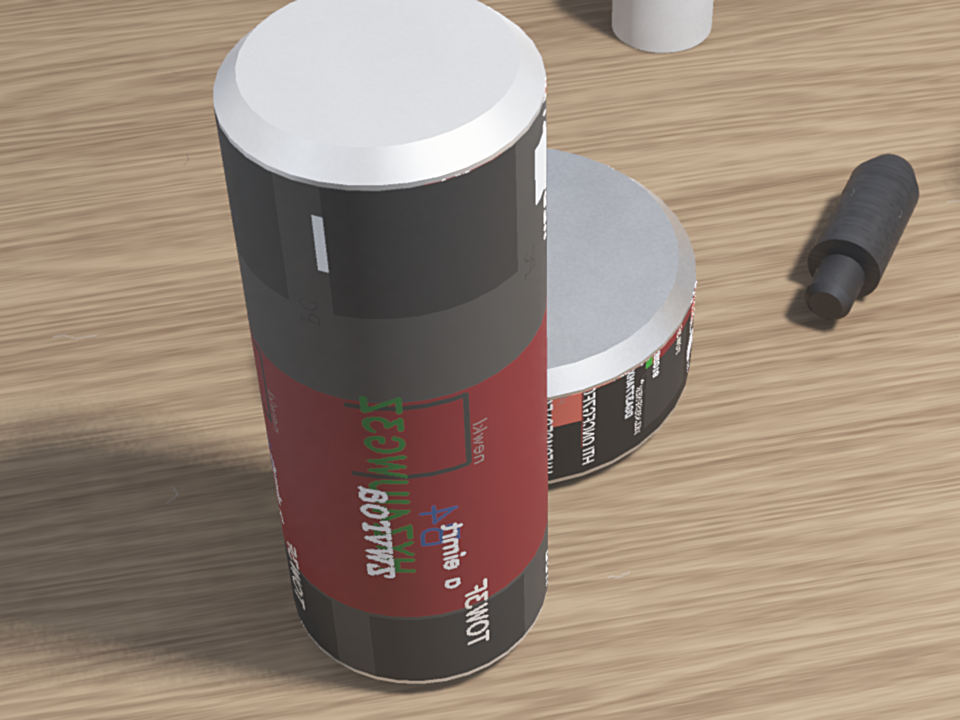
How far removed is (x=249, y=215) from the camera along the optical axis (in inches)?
11.25

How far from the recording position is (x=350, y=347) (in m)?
0.293

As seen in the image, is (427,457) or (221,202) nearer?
(427,457)

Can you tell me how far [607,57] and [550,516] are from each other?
17.3 cm

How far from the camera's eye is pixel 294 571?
355 mm

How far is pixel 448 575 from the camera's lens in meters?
0.335

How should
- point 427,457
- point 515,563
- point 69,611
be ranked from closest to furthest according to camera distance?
point 427,457 < point 515,563 < point 69,611

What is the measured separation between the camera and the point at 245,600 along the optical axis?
14.87 inches

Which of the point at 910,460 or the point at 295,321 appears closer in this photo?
the point at 295,321

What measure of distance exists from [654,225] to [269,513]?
4.23 inches

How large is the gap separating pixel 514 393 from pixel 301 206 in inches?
2.30

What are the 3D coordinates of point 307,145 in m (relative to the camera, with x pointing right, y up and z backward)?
(-0.026, 0.032, -0.270)

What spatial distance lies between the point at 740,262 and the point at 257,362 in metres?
0.170

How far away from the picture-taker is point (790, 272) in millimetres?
446

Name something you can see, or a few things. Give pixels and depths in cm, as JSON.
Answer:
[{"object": "plug", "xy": [861, 235], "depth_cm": 42.8}]

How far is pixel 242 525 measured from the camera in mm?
393

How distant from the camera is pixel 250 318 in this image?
0.310 meters

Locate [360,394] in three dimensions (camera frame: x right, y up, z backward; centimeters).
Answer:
(-2.0, -0.6, -30.0)
